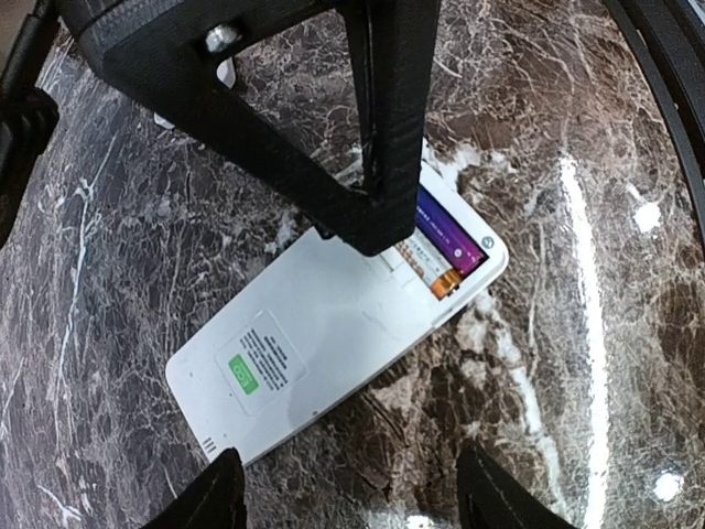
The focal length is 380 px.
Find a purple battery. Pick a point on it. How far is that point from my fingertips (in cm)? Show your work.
Where the fingertips would meet: at (352, 466), depth ≈ 9.2 cm
Purple battery: at (436, 225), depth ≈ 12.2 cm
Ahead = object depth - fingertip depth = 12.2 - 9.2 = 3.0 cm
Right of the fingertips ≈ 2.8 cm
Down from the fingertips ≈ -6.7 cm
Distance = sqrt(ahead^2 + right^2 + down^2) = sqrt(3.0^2 + 2.8^2 + (-6.7)^2) = 7.9 cm
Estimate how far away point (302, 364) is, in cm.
12.5
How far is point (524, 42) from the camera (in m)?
0.14
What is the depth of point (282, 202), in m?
0.16
